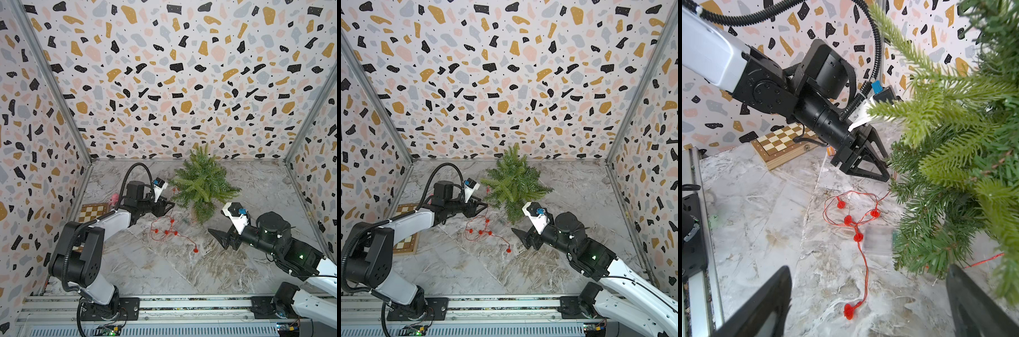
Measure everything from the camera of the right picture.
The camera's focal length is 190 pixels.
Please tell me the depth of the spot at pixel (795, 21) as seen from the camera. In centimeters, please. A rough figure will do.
From the viewpoint of this photo, the spot at pixel (795, 21) is 61 centimeters away.
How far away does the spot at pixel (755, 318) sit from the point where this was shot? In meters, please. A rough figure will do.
The spot at pixel (755, 318) has a depth from the camera of 0.07 meters.
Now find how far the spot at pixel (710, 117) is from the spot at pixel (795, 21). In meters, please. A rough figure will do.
Going straight from the spot at pixel (795, 21) to the spot at pixel (710, 117) covers 0.38 meters.
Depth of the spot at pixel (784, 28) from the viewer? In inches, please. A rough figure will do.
Seen from the camera, the spot at pixel (784, 28) lies at a depth of 24 inches.
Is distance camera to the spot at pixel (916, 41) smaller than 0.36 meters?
No
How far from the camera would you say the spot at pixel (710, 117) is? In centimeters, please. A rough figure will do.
The spot at pixel (710, 117) is at a depth of 63 centimeters.
